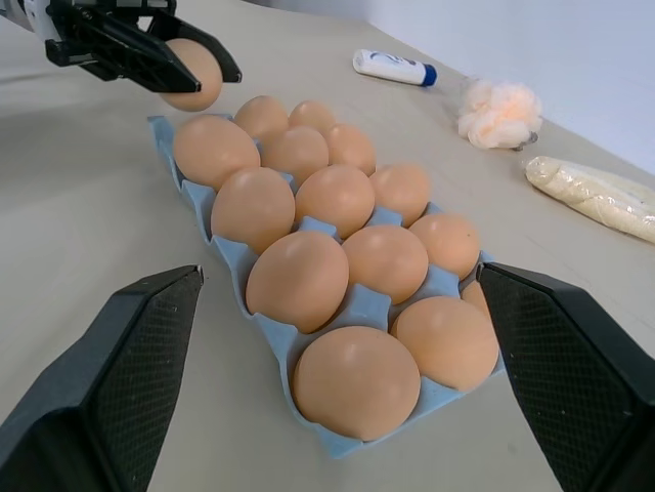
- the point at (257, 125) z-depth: 11 in
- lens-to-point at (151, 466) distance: 3 in
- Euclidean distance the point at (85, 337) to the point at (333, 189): 7 in
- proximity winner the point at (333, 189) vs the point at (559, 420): the point at (559, 420)
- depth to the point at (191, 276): 4 in
